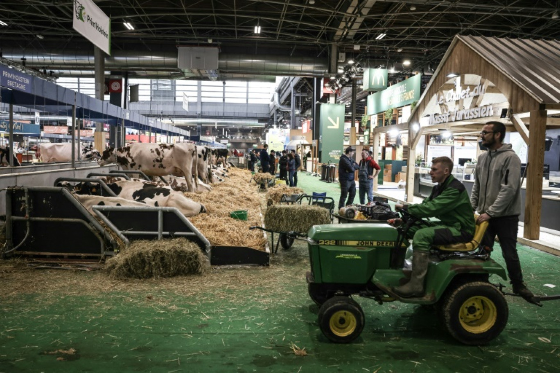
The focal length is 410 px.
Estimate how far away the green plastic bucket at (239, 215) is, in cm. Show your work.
Opposite edges: (229, 215), (247, 215)
Physical size ~ 35.3 cm
Apparent size = 247 - 229 = 18 px
Depth = focal length * physical size / apparent size = 410 * 35.3 / 18 = 804.1 cm
